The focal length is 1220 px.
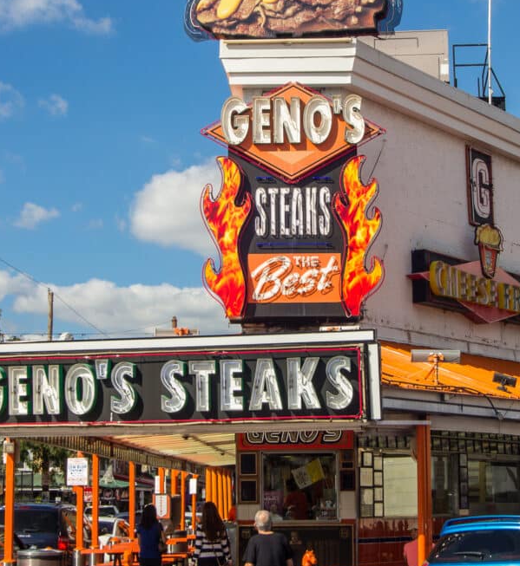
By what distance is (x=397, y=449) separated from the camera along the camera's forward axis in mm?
21293

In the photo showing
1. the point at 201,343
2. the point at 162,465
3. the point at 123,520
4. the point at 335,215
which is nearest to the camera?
the point at 201,343

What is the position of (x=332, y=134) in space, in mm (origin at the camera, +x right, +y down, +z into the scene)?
(1295, -2667, 21841)

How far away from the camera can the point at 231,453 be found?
26220mm

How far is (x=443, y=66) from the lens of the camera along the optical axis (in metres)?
32.4

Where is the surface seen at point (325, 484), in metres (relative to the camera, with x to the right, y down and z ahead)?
(1.09, 3.36, 20.53)

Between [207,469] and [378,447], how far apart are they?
10813 millimetres

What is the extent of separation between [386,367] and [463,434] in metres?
4.71

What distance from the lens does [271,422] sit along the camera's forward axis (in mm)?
15981

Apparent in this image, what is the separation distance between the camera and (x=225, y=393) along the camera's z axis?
16.1m

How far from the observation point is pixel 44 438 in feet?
60.5

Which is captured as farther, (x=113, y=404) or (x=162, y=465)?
(x=162, y=465)

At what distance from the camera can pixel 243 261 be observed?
21552mm

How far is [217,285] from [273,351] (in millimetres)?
5748

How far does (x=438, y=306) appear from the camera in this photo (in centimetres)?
2357

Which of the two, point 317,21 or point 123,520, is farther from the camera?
point 123,520

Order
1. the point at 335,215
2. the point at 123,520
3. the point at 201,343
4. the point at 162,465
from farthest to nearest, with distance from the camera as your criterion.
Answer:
the point at 123,520
the point at 162,465
the point at 335,215
the point at 201,343

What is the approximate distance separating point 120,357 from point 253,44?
8226mm

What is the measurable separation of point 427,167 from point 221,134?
4.65m

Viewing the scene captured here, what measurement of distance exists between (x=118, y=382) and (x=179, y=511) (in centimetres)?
2874

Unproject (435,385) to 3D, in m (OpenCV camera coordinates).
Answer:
(2.54, 1.48, 17.69)

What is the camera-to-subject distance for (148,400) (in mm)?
16525
